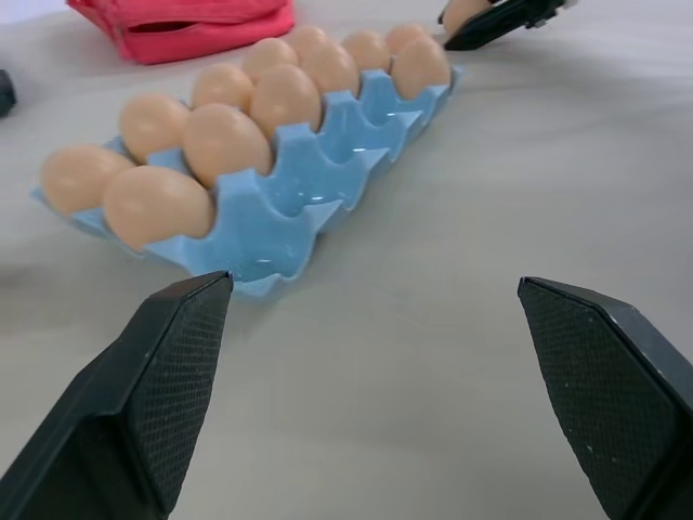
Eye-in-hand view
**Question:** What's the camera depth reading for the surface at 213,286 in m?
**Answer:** Maybe 0.091 m.

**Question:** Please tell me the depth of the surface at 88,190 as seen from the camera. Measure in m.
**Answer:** Roughly 0.180 m.

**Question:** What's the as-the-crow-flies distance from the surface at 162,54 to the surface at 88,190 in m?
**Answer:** About 0.275 m apart.

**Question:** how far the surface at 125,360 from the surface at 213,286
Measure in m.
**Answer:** They're about 0.031 m apart.

